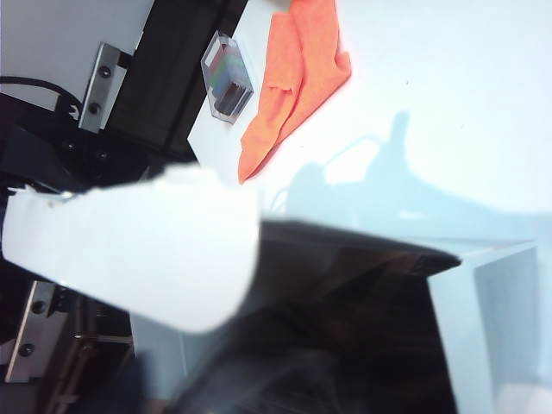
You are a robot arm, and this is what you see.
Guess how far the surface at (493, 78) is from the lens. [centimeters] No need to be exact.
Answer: Looks like 31 centimeters.
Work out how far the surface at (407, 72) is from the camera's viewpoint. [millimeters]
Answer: Roughly 385 millimeters.
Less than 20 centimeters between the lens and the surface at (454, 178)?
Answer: No.
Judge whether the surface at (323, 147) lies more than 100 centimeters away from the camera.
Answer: No.
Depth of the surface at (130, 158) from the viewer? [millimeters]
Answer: Roughly 204 millimeters.
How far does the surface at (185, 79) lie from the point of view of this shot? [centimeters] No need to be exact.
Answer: Looks like 256 centimeters.
